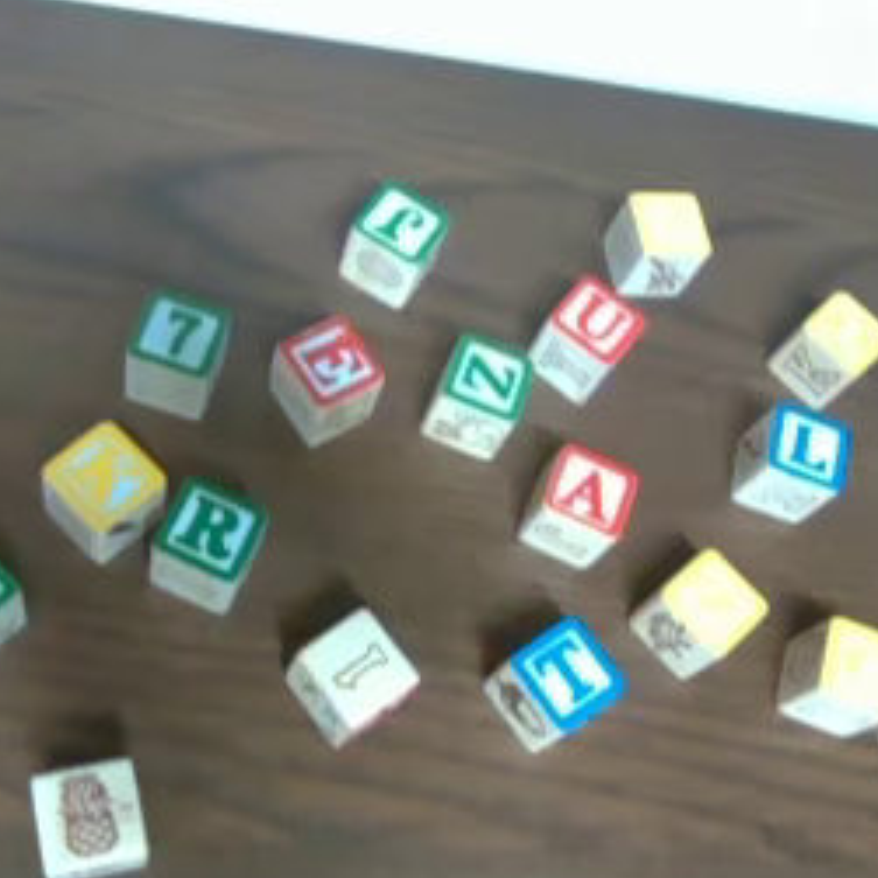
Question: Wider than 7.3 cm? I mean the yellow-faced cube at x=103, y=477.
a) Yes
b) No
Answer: b) No

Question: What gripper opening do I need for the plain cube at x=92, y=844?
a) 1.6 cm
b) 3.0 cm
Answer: b) 3.0 cm

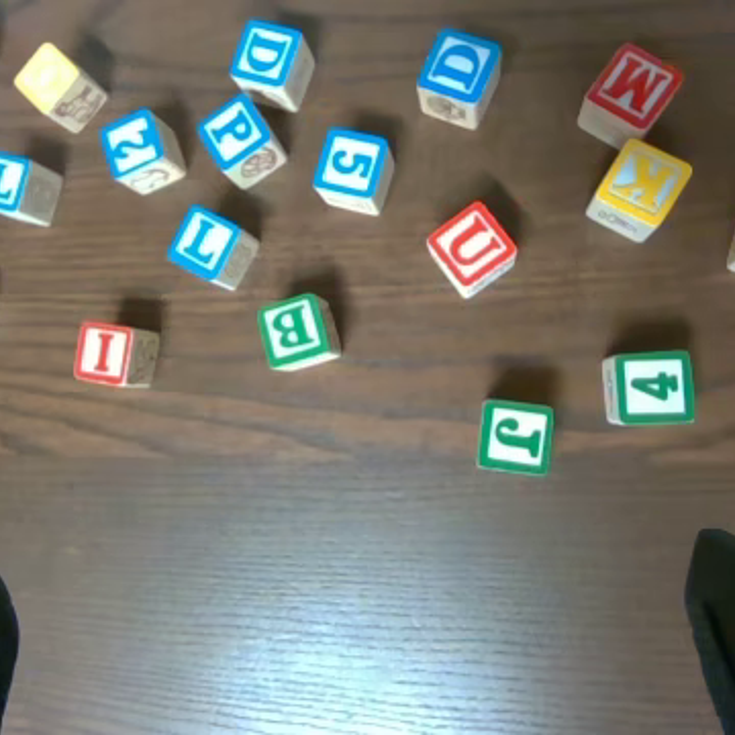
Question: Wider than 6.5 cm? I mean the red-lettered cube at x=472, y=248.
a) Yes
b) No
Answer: b) No

